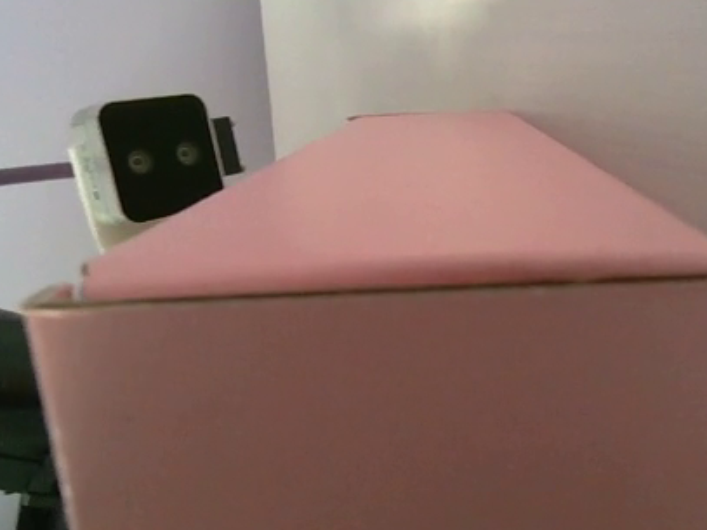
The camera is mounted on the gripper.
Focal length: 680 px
1. the camera and the spot at (386, 200) more than 5 cm apart?
yes
2. Is the spot at (7, 404) less than 43 cm out from the lens?
yes
3. how far away is the spot at (183, 423) from the camera in this shot
Give it in centimeters. Use a full sentence.
The spot at (183, 423) has a depth from the camera of 4.8 cm.
4. Which one is farther, camera-wise: the spot at (157, 204) or the spot at (18, 125)? Use a full sentence.
Of the spot at (157, 204) and the spot at (18, 125), the more remote from the camera is the spot at (18, 125).
5. Q: distance between the spot at (386, 200) and the spot at (183, 423) in centimeters? Use a full sentence.
The straight-line distance between the spot at (386, 200) and the spot at (183, 423) is 3.0 cm.
